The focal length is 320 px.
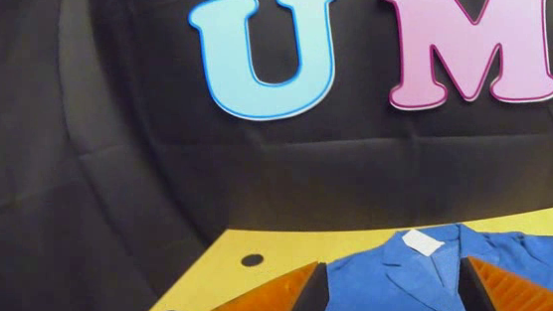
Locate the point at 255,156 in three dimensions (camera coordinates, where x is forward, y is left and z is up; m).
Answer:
(0.705, 0.048, -0.003)

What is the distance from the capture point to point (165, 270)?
86.7 centimetres

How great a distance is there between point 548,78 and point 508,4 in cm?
18.6

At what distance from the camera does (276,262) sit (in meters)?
0.64

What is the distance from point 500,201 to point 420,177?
18.8 cm

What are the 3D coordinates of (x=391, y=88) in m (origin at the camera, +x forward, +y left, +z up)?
(0.556, -0.212, 0.143)

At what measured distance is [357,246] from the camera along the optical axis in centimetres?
63.4

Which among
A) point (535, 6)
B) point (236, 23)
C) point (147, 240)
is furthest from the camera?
point (147, 240)

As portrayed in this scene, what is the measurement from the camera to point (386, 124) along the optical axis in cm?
58.4

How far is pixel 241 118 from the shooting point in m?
0.69

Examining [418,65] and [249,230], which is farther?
[249,230]

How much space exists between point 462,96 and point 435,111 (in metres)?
0.06

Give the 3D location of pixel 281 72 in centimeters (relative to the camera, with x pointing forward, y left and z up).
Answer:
(61.2, -0.5, 18.4)

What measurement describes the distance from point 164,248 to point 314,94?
662 millimetres

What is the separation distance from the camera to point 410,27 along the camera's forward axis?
49.2cm

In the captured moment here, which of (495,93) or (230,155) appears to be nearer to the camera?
(495,93)

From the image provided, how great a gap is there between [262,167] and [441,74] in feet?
1.43

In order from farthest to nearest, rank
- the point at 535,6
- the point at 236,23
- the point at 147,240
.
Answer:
the point at 147,240, the point at 236,23, the point at 535,6

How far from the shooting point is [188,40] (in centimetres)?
66.2

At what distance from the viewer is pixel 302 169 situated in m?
0.68

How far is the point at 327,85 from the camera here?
0.59 metres

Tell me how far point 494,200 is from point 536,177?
0.11 metres
